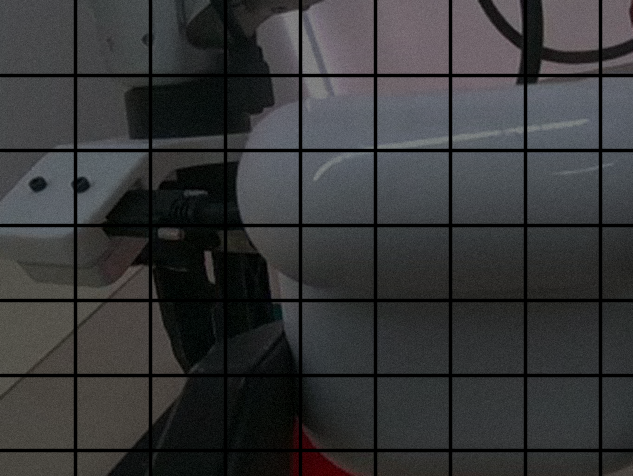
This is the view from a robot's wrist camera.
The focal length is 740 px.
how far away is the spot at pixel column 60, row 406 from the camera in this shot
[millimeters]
Around 401 mm.
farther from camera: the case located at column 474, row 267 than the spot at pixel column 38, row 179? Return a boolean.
False
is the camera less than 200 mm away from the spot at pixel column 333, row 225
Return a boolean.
True
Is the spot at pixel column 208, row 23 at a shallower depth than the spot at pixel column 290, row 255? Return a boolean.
False
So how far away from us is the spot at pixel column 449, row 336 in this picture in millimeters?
Around 85 mm.
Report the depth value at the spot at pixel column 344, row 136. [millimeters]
Around 77 mm.
